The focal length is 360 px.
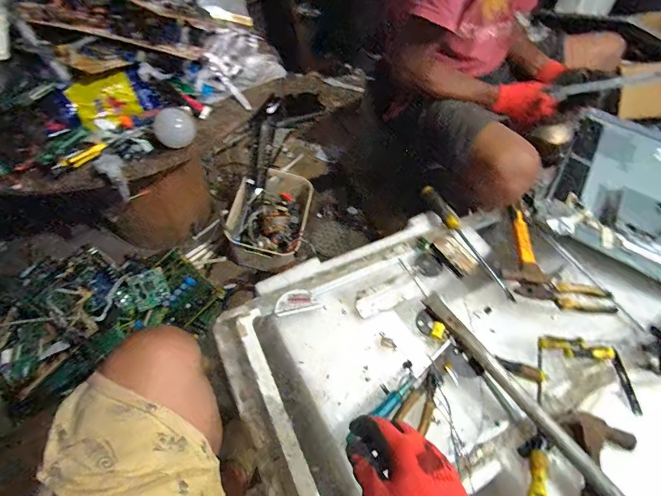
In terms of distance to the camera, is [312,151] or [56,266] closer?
[56,266]

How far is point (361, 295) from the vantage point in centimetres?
63.1

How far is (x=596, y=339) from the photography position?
64.6cm

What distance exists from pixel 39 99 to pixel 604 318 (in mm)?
1042

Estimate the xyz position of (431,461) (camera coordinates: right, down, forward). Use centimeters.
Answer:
(9.2, 19.3, 32.3)

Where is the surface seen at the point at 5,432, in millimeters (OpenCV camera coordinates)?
(-718, 407, 790)

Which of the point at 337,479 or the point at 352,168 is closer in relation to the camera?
the point at 337,479

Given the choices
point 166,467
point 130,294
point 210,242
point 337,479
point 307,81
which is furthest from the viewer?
point 307,81

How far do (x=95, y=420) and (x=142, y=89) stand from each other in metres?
0.54

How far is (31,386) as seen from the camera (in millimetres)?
788

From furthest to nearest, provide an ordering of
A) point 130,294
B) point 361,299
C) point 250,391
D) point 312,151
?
1. point 312,151
2. point 130,294
3. point 361,299
4. point 250,391

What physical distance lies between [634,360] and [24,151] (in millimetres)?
1091

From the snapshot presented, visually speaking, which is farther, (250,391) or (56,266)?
(56,266)

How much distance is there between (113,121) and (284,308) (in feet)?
1.49

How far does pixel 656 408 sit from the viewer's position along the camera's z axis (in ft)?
1.93

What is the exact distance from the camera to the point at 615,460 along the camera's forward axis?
1.790 feet

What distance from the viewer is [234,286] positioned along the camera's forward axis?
995 millimetres

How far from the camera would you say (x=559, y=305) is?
67.1 centimetres

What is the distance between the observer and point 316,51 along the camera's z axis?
6.029 ft

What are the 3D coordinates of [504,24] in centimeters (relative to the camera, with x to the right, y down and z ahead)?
(45.2, -58.0, 92.6)

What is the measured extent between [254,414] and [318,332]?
0.542ft

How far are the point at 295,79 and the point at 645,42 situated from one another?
135.8cm

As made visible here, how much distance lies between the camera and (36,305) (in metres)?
0.87
